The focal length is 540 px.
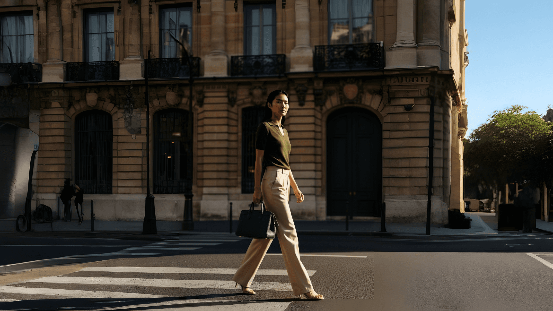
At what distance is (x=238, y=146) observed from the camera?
23172 millimetres

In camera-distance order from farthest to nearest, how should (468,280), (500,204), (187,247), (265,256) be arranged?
1. (500,204)
2. (187,247)
3. (265,256)
4. (468,280)

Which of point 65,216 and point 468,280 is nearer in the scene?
point 468,280

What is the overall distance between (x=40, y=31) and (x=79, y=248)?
53.5 ft

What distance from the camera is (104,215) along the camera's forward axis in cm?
2388

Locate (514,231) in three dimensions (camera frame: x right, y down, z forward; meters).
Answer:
(7.74, 2.47, 17.67)

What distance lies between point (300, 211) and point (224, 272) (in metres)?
13.8

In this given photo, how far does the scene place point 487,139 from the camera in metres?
40.9

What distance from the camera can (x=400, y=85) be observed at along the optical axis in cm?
2111

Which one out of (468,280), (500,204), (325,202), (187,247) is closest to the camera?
(468,280)

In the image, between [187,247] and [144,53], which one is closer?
[187,247]

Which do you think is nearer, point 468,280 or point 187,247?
point 468,280

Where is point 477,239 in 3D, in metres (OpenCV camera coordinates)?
(5.32, 2.24, 14.38)

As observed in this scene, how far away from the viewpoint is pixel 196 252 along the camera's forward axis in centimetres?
1112

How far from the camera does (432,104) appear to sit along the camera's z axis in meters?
16.7

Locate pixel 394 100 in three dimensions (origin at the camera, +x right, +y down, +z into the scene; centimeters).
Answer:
(462, -216, 2127)

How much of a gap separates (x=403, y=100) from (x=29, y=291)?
1688 centimetres

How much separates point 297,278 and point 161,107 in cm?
1895

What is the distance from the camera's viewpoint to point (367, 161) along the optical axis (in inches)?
877

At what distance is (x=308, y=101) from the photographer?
22125 mm

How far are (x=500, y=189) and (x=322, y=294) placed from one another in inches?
1638

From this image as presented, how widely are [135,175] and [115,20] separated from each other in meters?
7.12

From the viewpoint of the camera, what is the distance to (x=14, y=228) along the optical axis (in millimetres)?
18797
